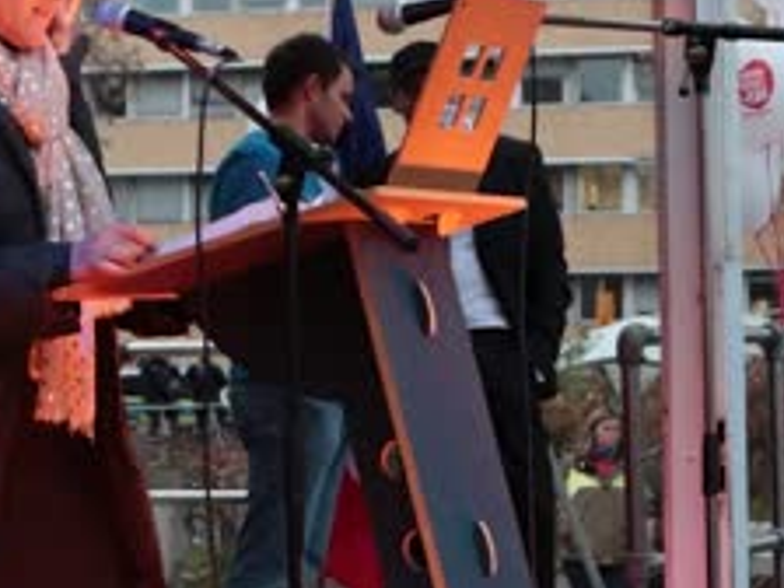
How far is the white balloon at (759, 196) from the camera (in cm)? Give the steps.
Edge pixels: (757, 147), (757, 232)
True span ≈ 24.1 cm
Span in pixels = 232 - 147 = 85 px
Focal length ≈ 1950 px
Depth = focal length * true span / span in pixels = 1950 * 24.1 / 85 = 552.9 cm
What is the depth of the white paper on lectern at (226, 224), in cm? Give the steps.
Edge pixels: (154, 251), (283, 206)
True span ≈ 15.9 cm
Span in pixels = sqrt((283 - 154)^2 + (251 - 206)^2) = 137 px
Depth = focal length * true span / span in pixels = 1950 * 15.9 / 137 = 226.3 cm
